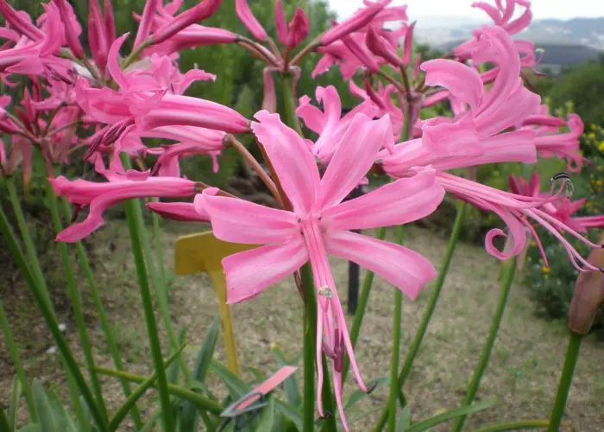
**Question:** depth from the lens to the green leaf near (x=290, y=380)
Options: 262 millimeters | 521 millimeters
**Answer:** 521 millimeters

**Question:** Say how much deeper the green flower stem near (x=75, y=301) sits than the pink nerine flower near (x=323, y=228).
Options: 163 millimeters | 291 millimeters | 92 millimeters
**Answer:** 163 millimeters

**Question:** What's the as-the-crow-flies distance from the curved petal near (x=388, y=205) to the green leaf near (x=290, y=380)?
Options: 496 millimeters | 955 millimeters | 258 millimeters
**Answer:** 258 millimeters

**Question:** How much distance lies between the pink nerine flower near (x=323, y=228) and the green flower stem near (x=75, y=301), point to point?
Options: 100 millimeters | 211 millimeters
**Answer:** 211 millimeters

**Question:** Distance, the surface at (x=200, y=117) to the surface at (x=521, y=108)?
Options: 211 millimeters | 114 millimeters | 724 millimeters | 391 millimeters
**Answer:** 114 millimeters

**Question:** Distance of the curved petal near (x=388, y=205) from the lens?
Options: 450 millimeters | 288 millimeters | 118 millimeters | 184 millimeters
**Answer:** 288 millimeters

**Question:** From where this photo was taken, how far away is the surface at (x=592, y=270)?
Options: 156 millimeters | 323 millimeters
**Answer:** 323 millimeters

